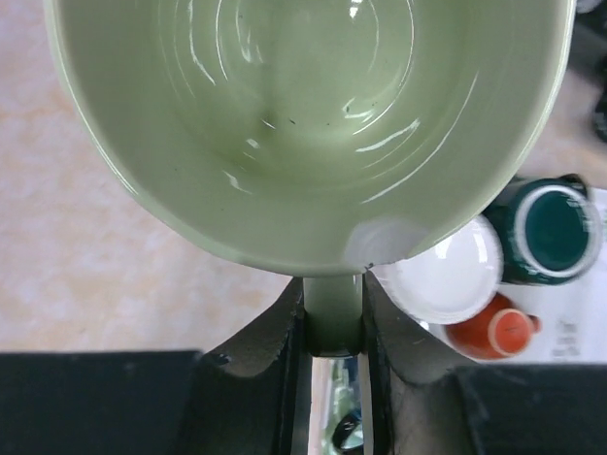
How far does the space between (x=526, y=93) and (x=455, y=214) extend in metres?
0.029

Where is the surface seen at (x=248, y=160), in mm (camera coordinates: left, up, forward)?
(15, 19, 119)

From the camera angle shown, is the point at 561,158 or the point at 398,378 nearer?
the point at 398,378

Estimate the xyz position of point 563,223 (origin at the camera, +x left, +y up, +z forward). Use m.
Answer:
(-0.196, 0.003, 0.300)

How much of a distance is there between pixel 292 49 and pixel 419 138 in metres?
0.052

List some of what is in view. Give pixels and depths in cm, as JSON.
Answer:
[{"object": "light green mug", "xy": [306, 119], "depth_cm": 13.1}]

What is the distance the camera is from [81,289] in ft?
1.119

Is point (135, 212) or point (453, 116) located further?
point (135, 212)

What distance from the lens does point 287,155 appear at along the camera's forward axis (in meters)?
0.126

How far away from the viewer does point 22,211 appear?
0.338m

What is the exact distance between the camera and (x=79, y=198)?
1.126 ft

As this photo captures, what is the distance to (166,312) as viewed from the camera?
0.349m

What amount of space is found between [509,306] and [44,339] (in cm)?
36.7

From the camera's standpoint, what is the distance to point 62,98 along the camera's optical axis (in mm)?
345

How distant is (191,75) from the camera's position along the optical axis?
0.382 ft

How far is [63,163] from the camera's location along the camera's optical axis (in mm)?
343

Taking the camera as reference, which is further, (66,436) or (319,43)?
(319,43)
